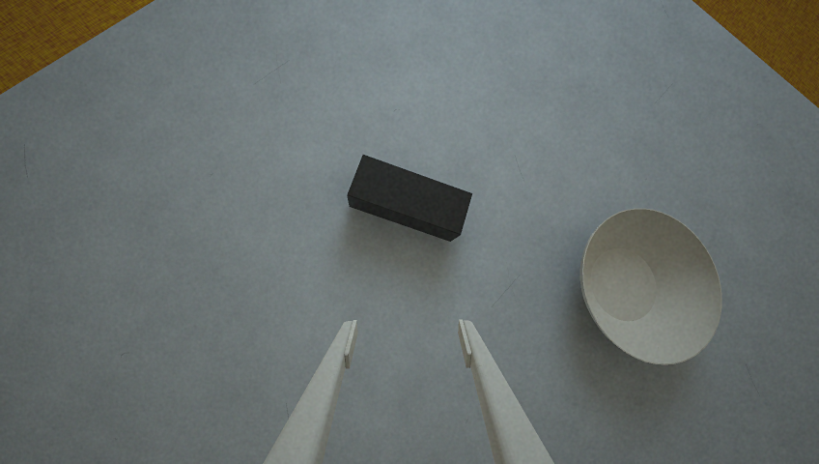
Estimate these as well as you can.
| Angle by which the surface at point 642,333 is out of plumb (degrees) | 52 |
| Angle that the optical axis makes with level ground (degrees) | 76 |
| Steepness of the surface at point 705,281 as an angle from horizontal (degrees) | 56 |
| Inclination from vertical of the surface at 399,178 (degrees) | 90 |
